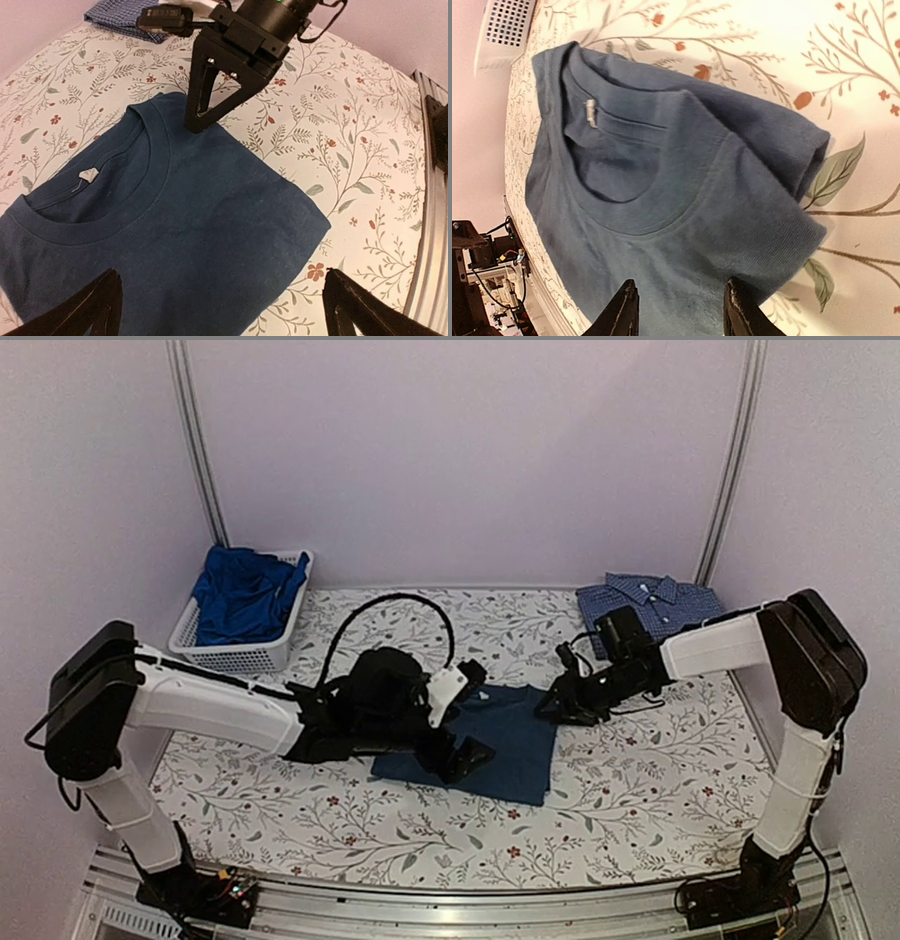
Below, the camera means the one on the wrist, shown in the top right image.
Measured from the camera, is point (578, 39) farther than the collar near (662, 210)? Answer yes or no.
Yes.
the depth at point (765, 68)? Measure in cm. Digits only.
9.2
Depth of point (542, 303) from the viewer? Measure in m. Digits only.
0.417
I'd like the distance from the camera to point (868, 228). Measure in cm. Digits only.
6.7
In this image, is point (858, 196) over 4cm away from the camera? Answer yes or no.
Yes.
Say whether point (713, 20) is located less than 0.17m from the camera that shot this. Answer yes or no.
Yes.
